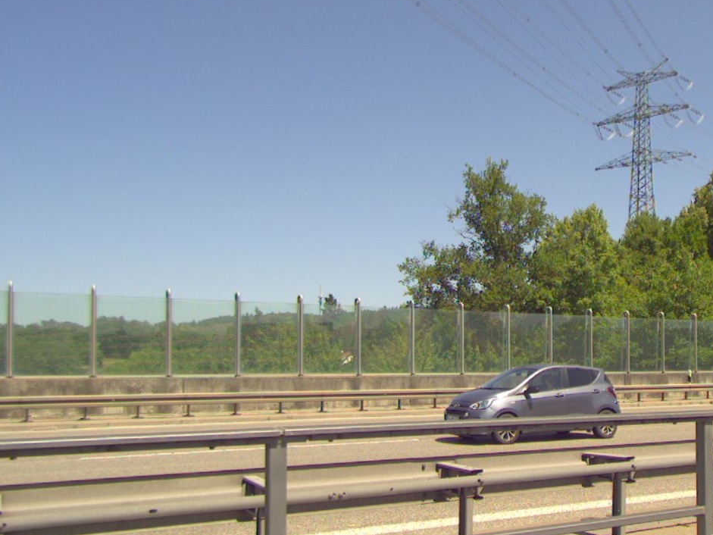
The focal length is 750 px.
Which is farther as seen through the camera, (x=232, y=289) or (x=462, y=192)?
(x=462, y=192)

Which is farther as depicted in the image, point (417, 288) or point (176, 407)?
point (417, 288)

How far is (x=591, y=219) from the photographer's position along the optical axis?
190 ft

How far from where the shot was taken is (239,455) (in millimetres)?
11816

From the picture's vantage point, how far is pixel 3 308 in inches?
851

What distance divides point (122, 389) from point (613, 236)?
4530 centimetres

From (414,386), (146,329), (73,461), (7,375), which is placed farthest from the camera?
(414,386)

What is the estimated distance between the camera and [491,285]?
4824 cm

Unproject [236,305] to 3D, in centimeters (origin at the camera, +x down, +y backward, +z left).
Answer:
(115, -2398, 362)

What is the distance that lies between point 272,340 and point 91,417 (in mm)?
13171

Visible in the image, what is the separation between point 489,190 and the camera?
53.8m

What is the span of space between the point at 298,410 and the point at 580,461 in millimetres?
17862

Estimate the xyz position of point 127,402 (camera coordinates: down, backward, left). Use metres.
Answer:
(3.76, -22.47, 6.47)

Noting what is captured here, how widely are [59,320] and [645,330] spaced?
27372 millimetres

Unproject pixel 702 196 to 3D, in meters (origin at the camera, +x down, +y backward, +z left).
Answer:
(-5.11, -51.99, -25.20)

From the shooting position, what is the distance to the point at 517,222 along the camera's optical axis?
5315cm

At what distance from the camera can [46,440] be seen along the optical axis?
15320 millimetres

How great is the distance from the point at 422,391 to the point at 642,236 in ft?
143

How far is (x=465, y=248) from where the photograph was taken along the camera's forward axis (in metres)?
54.5

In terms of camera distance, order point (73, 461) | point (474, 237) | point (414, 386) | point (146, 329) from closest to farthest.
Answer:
point (73, 461) → point (146, 329) → point (414, 386) → point (474, 237)

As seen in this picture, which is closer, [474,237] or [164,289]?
[164,289]

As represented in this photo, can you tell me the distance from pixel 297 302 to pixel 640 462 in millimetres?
19823

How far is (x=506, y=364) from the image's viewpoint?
2743 centimetres
